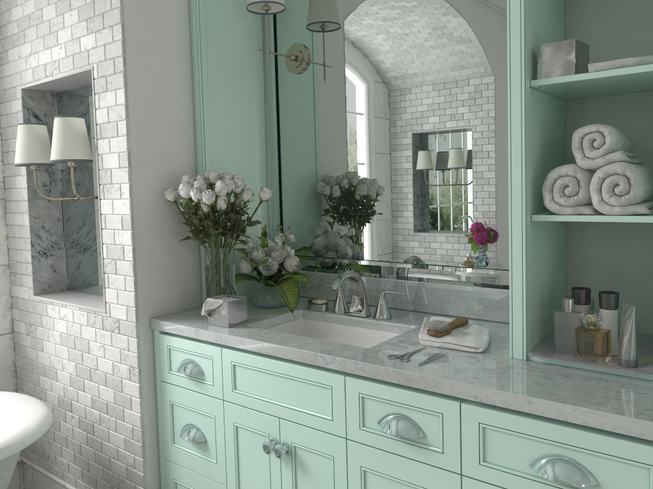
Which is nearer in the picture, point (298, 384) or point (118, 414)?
point (298, 384)

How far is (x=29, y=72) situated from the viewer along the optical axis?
2871 millimetres

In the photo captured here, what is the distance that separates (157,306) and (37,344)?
3.21 ft

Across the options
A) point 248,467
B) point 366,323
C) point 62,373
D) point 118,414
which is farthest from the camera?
point 62,373

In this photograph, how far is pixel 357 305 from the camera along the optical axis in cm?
243

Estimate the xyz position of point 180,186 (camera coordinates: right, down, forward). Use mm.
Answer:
(-612, -143, 2373)

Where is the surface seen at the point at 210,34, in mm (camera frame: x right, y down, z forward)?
(-547, -875, 2654)

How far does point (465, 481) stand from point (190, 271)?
1560 mm

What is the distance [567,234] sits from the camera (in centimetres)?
208

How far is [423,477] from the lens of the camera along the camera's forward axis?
1687 millimetres

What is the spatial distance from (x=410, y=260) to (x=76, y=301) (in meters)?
1.66

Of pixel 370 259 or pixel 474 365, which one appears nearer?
pixel 474 365

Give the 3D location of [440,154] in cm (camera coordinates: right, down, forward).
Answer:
(48, -28, 237)

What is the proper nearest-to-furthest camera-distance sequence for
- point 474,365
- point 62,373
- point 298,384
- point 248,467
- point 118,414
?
point 474,365 < point 298,384 < point 248,467 < point 118,414 < point 62,373

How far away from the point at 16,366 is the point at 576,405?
3005 mm

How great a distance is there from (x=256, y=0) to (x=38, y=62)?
1.17m

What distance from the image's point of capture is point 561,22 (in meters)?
2.00

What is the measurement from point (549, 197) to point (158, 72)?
67.9 inches

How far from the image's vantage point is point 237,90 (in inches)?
110

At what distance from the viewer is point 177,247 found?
8.52ft

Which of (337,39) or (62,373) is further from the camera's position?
(62,373)

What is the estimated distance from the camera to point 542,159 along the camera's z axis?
6.08 feet

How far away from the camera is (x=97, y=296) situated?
2.93 meters
